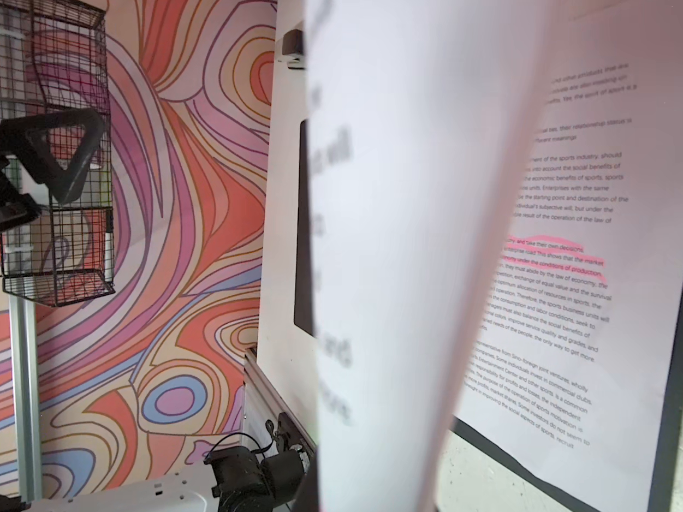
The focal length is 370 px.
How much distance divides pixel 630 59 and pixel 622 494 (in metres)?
0.250

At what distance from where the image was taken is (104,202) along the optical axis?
0.518 m

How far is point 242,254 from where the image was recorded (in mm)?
784

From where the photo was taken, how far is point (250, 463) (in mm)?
521

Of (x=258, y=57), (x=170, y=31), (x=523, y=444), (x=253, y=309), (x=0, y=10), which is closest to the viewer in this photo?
(x=523, y=444)

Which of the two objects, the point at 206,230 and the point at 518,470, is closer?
the point at 518,470

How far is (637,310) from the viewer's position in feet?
0.696

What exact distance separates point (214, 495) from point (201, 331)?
0.356 metres

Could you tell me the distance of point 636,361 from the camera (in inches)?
8.41

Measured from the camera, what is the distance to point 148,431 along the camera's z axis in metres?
0.766

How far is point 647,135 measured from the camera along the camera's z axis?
206 millimetres

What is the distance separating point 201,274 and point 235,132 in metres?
0.272

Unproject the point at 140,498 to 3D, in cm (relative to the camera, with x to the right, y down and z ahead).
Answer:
(-23.1, 26.2, 44.4)

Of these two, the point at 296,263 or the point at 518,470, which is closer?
the point at 518,470

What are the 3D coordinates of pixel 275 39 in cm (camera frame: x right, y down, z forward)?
(-13.0, -40.2, 72.2)

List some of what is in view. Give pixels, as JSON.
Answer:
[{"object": "files", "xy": [391, 203]}]

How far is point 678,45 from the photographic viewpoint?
7.58 inches

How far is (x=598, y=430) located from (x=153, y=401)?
0.770 meters
